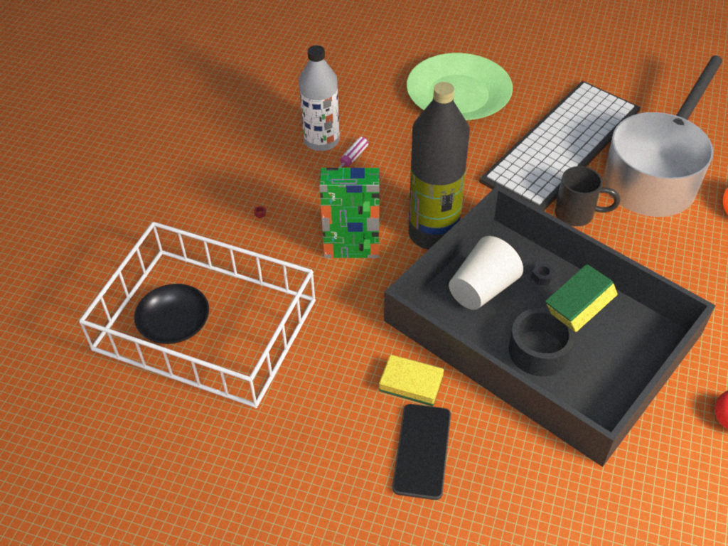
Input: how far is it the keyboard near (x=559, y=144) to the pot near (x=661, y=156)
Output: approximately 0.6 feet
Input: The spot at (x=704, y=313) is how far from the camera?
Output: approximately 4.4 feet
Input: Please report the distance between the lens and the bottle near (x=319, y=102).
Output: approximately 5.2 feet
